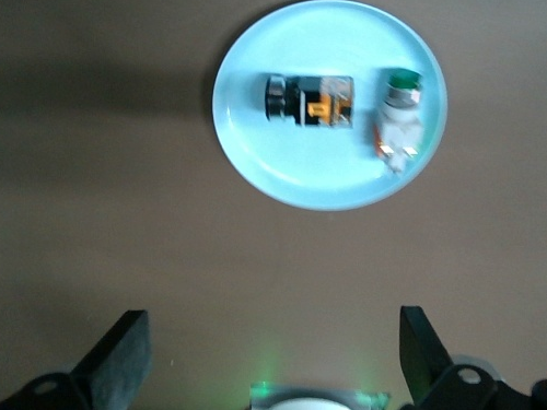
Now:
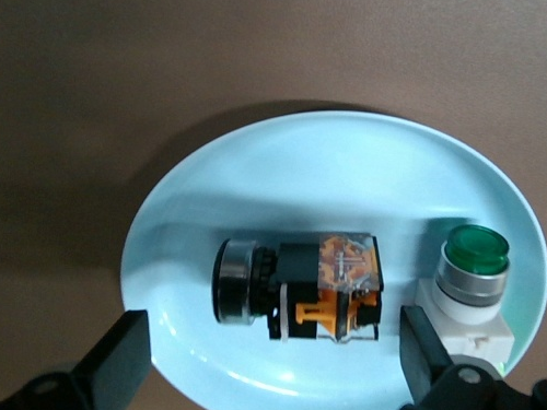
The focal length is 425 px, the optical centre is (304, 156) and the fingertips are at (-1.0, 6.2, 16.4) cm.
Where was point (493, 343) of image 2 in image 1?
[413, 131]
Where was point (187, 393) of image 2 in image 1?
[242, 171]
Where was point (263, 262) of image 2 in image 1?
[291, 87]
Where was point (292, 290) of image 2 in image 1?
[307, 96]
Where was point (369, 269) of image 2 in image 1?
[348, 90]
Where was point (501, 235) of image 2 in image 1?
[419, 74]
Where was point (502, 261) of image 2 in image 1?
[416, 84]
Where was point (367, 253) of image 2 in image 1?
[347, 84]
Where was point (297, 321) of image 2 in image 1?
[309, 115]
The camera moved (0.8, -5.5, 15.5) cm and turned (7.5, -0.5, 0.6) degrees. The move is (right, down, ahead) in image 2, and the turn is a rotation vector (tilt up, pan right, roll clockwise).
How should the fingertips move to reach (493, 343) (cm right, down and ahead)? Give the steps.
Match in image 1: (413, 131)
Lens distortion: small
With the camera's turn undone = (413, 131) rotated by (-7.5, 0.5, -0.6) degrees = (417, 186)
Parallax in y = 186 - 343 = -157 px
Pixels from centre = 186 - 156 = 30 px
Depth = (focal length * move down - pixels from centre * move ahead) / parallax = (425 * (-5.5) - 30 * 15.5) / (-157) = (-2337.5 - 465) / (-157) = -2802.5 / (-157) = 17.9 cm
Right of the camera = (x - centre x) * depth / focal length = (493 - 304) * 17.9 / 425 = 8.0 cm
Down from the camera = (y - centre y) * depth / focal length = (343 - 156) * 17.9 / 425 = 7.9 cm
Offset = (right, down, depth) - fingertips = (8.0, 7.9, 17.9) - (-1.0, 6.2, 16.4) = (9.0, 1.7, 1.5) cm
Would closing now pinch that exact spot? no
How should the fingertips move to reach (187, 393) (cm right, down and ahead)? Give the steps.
Match in image 1: (242, 171)
Lens distortion: small
With the camera's turn undone = (242, 171) rotated by (-7.5, 0.5, -0.6) degrees = (245, 228)
Parallax in y = 228 - 393 = -165 px
Pixels from centre = 228 - 156 = 72 px
Depth = (focal length * move down - pixels from centre * move ahead) / parallax = (425 * (-5.5) - 72 * 15.5) / (-165) = (-2337.5 - 1116) / (-165) = -3453.5 / (-165) = 20.9 cm
Right of the camera = (x - centre x) * depth / focal length = (187 - 304) * 20.9 / 425 = -5.8 cm
Down from the camera = (y - centre y) * depth / focal length = (393 - 156) * 20.9 / 425 = 11.7 cm
Offset = (right, down, depth) - fingertips = (-5.8, 11.7, 20.9) - (-1.0, 6.2, 16.4) = (-4.8, 5.5, 4.5) cm
Would closing now pinch that exact spot? no
